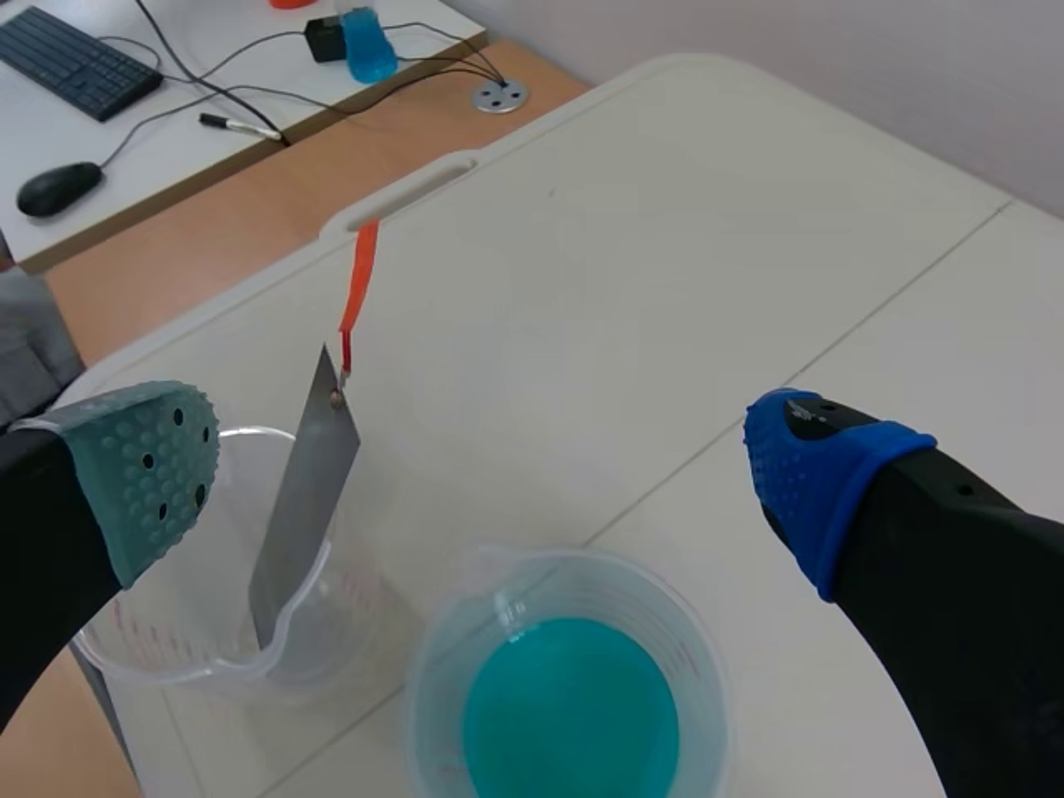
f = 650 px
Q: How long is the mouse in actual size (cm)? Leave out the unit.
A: 10
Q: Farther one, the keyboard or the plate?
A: keyboard
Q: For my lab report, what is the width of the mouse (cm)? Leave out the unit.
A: 5
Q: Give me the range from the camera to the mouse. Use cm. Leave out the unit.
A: 79
